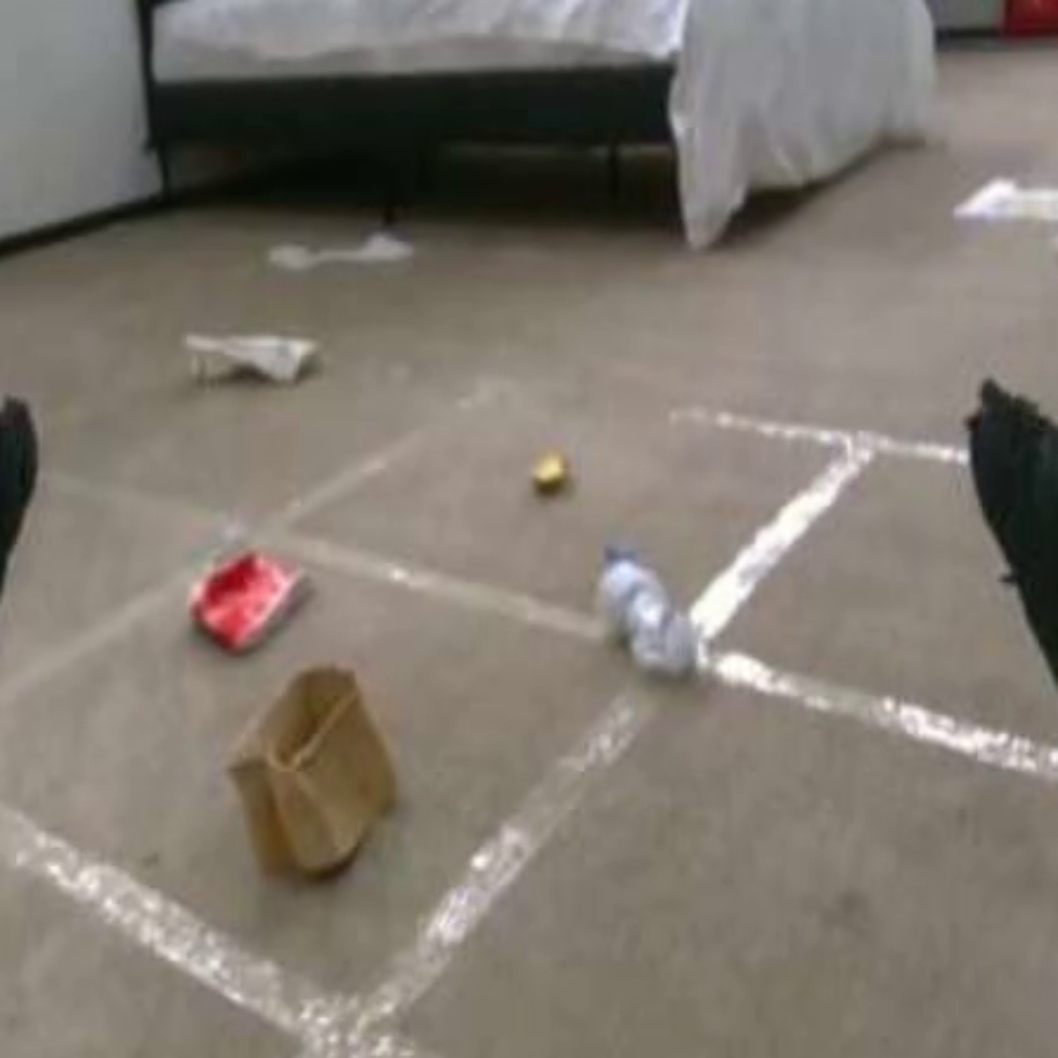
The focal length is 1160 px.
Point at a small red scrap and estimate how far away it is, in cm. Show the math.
Position in the image: (244, 595)
Edge pixels: (209, 635), (281, 563)
Apparent size = sqrt((281 - 209)**2 + (635 - 563)**2) = 102 px
Actual size ~ 11.8 cm
Depth = focal length * actual size / apparent size = 1160 * 11.8 / 102 = 134.2 cm
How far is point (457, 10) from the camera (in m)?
3.020
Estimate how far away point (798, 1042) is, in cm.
75.2
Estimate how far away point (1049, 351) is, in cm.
186.0
